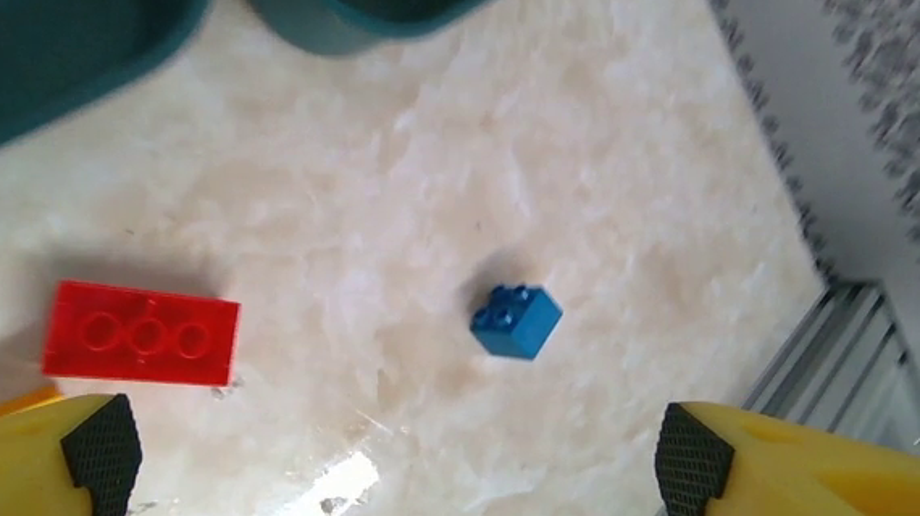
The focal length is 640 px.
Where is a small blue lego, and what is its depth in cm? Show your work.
Location: (517, 321)
Endpoints: (494, 353), (535, 288)
Size in pixels = sqrt((535 - 494)^2 + (353 - 288)^2) = 77 px
True size: about 3.9 cm
Distance from the camera = focal length * true size / size in pixels = 640 * 3.9 / 77 = 32.4 cm
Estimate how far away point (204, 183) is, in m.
0.27
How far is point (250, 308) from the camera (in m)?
0.27
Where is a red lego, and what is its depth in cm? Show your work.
Location: (110, 331)
Endpoints: (50, 327), (231, 350)
Size in pixels = sqrt((231 - 50)^2 + (350 - 327)^2) = 182 px
True size: about 6.2 cm
Distance from the camera = focal length * true size / size in pixels = 640 * 6.2 / 182 = 21.8 cm
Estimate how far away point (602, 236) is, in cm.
38.4
